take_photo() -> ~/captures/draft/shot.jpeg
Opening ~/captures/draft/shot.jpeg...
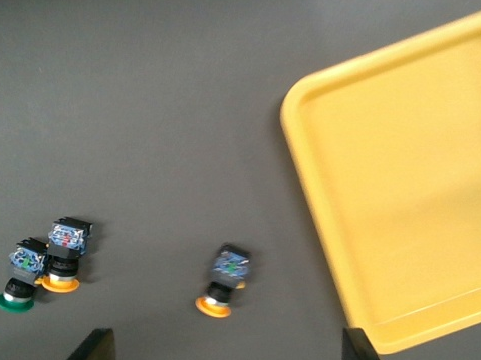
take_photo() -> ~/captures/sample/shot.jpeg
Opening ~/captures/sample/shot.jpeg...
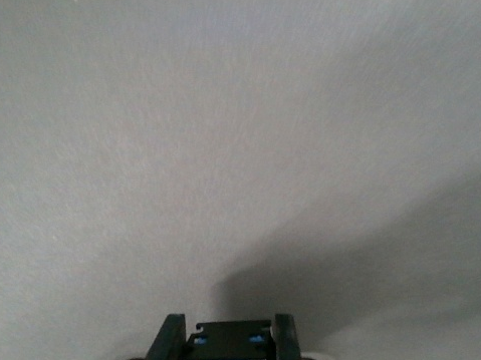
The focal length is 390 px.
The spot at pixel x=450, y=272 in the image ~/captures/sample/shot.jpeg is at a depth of 15.6 cm.
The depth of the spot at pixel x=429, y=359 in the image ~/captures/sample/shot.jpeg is 16.2 cm.
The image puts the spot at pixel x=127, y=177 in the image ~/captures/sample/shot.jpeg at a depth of 16.8 cm.
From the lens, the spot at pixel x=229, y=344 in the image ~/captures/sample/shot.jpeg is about 14.2 cm away.
